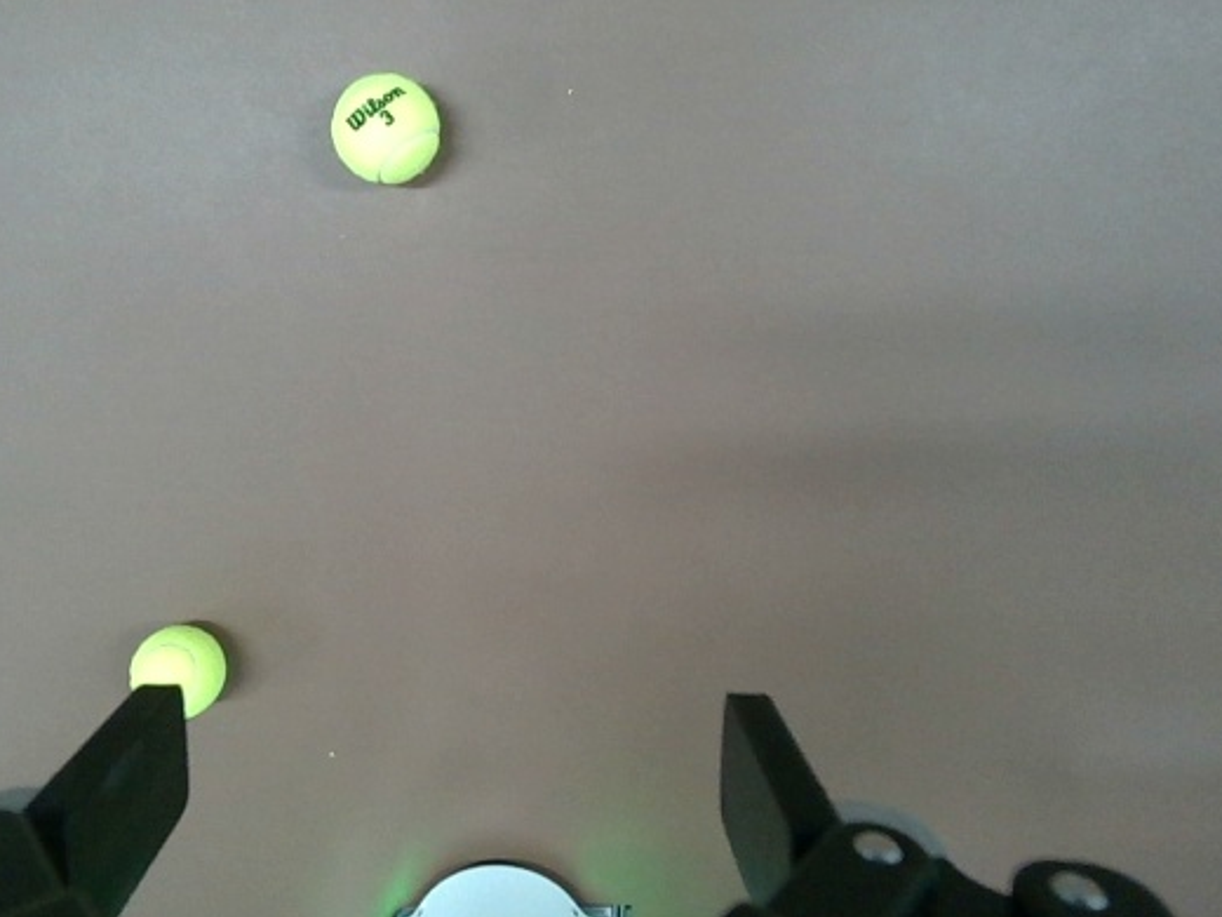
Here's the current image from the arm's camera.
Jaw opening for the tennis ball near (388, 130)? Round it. I'd estimate 0.07 m.
